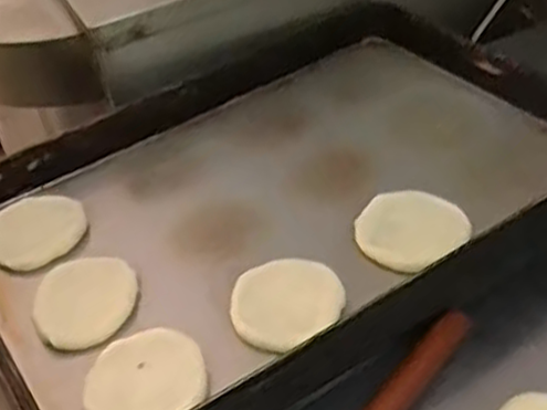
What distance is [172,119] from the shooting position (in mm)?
935

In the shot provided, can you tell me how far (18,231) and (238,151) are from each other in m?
0.25

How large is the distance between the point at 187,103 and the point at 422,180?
29.7cm

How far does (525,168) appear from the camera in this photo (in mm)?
793

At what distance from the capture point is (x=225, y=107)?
37.32 inches

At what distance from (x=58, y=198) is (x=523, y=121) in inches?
19.11

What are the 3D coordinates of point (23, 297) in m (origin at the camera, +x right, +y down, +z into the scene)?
(-0.227, 0.085, 0.733)

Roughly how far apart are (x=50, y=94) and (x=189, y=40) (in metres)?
0.20

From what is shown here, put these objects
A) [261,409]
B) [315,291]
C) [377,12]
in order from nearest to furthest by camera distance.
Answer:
[261,409] → [315,291] → [377,12]

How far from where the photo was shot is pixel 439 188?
80.5cm

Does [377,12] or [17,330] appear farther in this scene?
[377,12]

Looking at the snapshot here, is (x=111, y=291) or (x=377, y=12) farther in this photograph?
(x=377, y=12)

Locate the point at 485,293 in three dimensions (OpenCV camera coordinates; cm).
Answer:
(18.6, 7.7, 71.8)

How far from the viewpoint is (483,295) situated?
71.9cm

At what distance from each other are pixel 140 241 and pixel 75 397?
208 mm

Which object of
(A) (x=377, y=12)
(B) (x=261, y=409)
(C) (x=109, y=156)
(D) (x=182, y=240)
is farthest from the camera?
(A) (x=377, y=12)

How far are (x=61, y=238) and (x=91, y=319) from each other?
0.428ft

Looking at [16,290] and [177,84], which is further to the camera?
[177,84]

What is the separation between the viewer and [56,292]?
2.378ft

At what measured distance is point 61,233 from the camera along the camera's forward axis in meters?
0.80

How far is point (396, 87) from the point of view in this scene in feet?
3.07

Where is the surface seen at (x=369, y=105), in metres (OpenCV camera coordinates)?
(0.109, -0.113, 0.921)

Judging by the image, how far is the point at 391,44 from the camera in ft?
3.31
